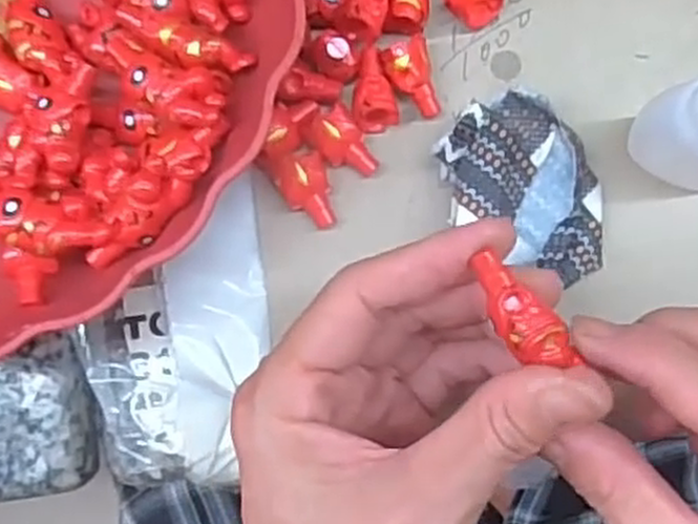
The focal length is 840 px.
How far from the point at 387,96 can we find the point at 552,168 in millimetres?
58

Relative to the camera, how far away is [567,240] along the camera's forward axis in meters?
0.262

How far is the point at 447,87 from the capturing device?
0.931 feet

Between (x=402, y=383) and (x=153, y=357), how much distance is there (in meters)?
0.095

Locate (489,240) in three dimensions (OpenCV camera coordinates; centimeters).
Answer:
(3.5, -0.5, 20.7)

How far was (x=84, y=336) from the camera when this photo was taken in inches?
11.64

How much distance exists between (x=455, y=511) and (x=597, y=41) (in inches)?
6.72

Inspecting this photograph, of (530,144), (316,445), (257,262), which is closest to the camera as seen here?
(316,445)

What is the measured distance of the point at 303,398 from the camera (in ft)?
0.678

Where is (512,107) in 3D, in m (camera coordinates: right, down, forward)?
(0.051, -0.048, 0.257)

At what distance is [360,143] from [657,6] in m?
0.111

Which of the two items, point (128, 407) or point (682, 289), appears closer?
point (682, 289)

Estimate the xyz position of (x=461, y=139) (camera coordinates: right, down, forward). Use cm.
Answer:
(3.6, -3.9, 26.2)

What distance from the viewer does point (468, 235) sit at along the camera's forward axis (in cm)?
20.8

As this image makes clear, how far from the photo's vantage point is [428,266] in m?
0.207

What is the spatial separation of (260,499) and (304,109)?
131mm

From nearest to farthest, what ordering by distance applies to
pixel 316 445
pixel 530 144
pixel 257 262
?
pixel 316 445 < pixel 530 144 < pixel 257 262

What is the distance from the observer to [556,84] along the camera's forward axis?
0.279 metres

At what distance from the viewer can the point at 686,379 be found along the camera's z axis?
0.183 m

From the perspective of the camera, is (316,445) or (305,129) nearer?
(316,445)

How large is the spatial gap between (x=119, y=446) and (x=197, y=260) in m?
0.069

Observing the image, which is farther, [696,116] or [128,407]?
[128,407]

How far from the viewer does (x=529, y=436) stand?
7.41 inches
